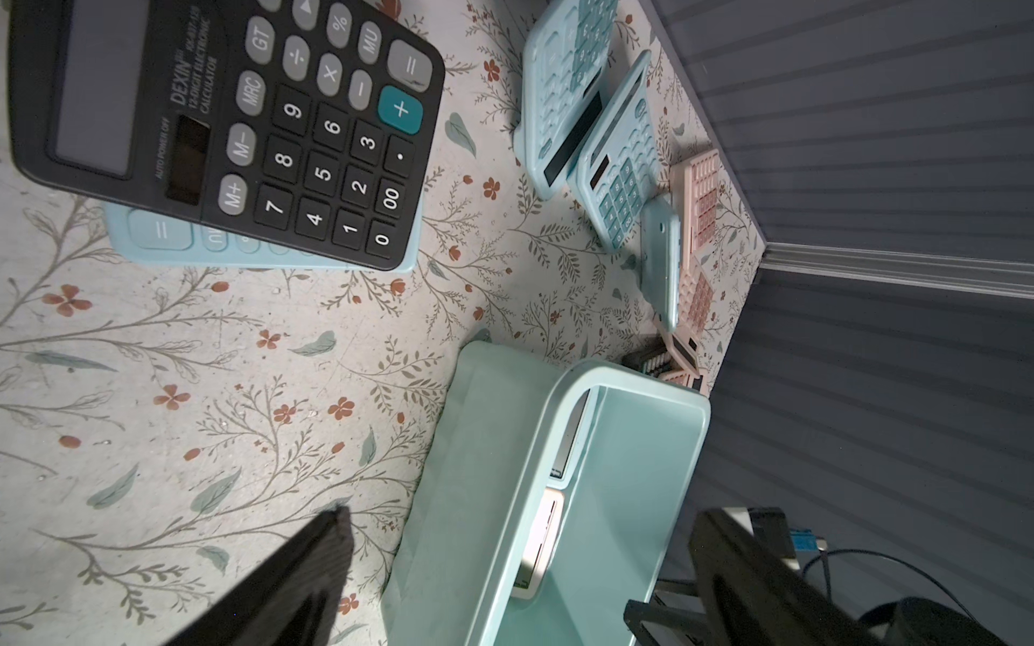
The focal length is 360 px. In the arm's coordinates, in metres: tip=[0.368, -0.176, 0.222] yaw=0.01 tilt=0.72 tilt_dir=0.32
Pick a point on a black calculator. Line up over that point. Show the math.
Black calculator: pixel (234, 121)
Where the gripper would land: (323, 338)
Gap right in the picture ≈ -0.033 m
Gap up in the picture ≈ 0.114 m
Picture right, in the arm's axes = (cos(yaw), sin(yaw)) = (cos(0.01), sin(0.01)) = (1.000, 0.010)
Picture up, in the arm's axes = (-sin(yaw), cos(yaw)) = (-0.010, 1.000)
Move = gap right × picture right + gap up × picture up = -0.033 × (1.000, 0.010) + 0.114 × (-0.010, 1.000) = (-0.034, 0.114) m
New position = tip + move = (0.368, -0.176) + (-0.034, 0.114) = (0.334, -0.062) m
Distance to move = √((-0.034)² + 0.114²) = 0.119 m
Already lined up (within 0.02 m)? 0.119 ≥ 0.02, so no
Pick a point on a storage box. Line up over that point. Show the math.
Storage box: pixel (476, 448)
Where the gripper would land: (323, 338)
Gap right in the picture ≈ 0.071 m
Gap up in the picture ≈ -0.072 m
Picture right, in the arm's axes = (cos(yaw), sin(yaw)) = (cos(0.01), sin(0.01)) = (1.000, 0.010)
Picture up, in the arm's axes = (-sin(yaw), cos(yaw)) = (-0.010, 1.000)
Move = gap right × picture right + gap up × picture up = 0.071 × (1.000, 0.010) + (-0.072) × (-0.010, 1.000) = (0.072, -0.071) m
New position = tip + move = (0.368, -0.176) + (0.072, -0.071) = (0.440, -0.247) m
Distance to move = √(0.072² + (-0.071)²) = 0.101 m
Already lined up (within 0.02 m)? 0.101 ≥ 0.02, so no
